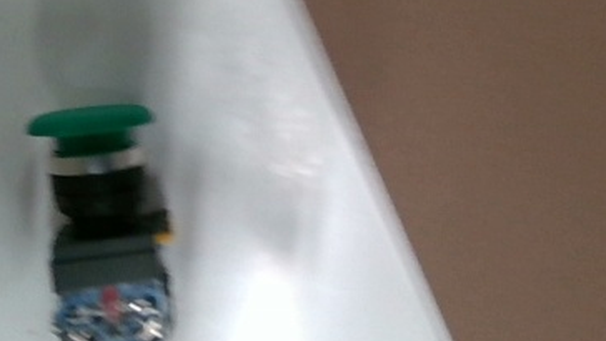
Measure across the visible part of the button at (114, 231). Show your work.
Real size ≈ 3.6 cm
Opposite edges: (54, 239), (168, 225)
Size in the image = √((168 − 54)² + (239 − 225)²) = 115 px
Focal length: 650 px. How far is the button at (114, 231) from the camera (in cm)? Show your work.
Distance = focal length × real size ÷ size in the image = 650 × 3.6 ÷ 115 = 20.3 cm
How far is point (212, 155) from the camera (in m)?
0.248
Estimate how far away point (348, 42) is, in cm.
30.0
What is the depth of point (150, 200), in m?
0.219
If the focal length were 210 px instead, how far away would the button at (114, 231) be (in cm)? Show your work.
Distance = focal length × real size ÷ size in the image = 210 × 3.6 ÷ 115 = 6.6 cm
